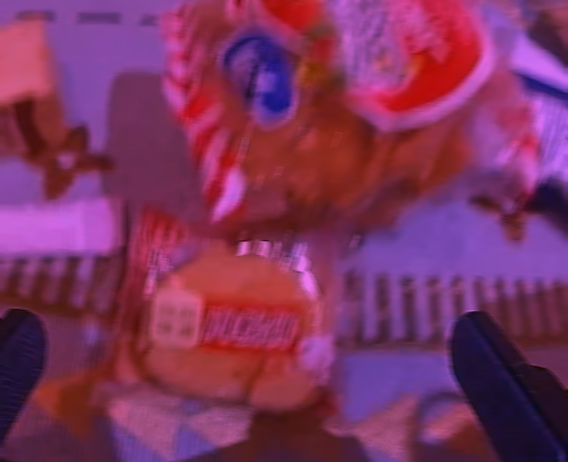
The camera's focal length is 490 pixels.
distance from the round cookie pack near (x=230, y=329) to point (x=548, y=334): 5 inches
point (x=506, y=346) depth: 4 inches
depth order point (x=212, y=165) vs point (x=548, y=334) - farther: point (x=548, y=334)
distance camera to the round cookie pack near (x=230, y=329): 5 inches
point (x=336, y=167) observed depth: 5 inches
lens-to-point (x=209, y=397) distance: 5 inches
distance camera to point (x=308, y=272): 5 inches
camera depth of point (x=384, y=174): 5 inches
